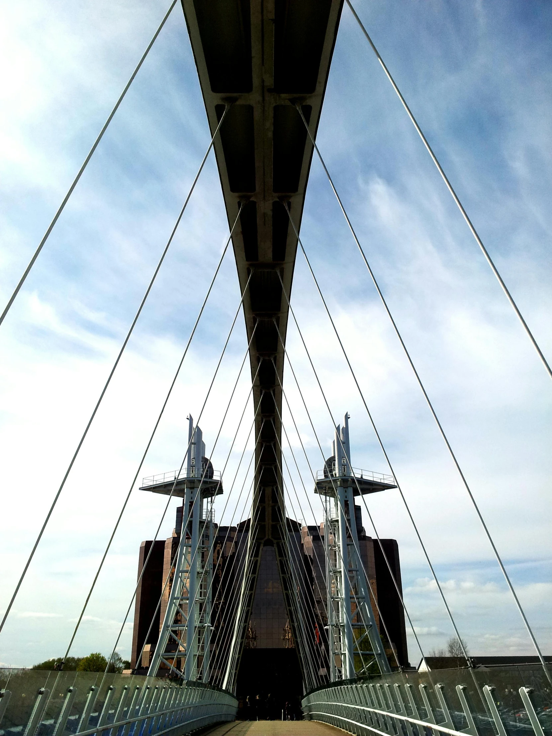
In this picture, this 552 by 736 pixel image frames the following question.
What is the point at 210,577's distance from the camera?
32.6 meters

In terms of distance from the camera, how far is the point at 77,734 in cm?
669

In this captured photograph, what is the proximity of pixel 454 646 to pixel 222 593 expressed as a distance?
24.0 m

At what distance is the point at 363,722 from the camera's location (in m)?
12.9

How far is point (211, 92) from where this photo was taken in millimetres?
10367

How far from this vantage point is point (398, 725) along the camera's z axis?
30.8ft

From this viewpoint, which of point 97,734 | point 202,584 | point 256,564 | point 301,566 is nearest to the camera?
point 97,734

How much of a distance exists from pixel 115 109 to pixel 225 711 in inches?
995

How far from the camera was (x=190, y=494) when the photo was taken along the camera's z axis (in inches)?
1248

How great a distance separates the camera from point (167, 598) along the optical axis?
55.6 m

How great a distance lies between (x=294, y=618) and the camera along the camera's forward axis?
47.8m

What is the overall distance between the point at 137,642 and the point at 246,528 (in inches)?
550

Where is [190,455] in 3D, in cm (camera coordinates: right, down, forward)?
(-442, 454, 3250)

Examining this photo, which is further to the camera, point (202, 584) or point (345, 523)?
point (202, 584)

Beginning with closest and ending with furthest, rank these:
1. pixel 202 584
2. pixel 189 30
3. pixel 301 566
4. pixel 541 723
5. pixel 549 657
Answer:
pixel 541 723, pixel 189 30, pixel 549 657, pixel 202 584, pixel 301 566

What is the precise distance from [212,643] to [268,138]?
1951 inches

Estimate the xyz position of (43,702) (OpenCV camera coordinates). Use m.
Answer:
(-2.21, 3.19, 5.99)

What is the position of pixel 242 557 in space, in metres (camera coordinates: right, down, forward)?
(-2.20, 12.50, 41.50)

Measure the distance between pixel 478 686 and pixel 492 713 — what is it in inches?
10.5

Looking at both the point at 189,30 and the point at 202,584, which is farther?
the point at 202,584

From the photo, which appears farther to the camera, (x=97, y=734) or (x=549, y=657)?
(x=549, y=657)

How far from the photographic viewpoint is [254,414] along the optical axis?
27219 millimetres

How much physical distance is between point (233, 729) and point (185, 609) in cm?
3153
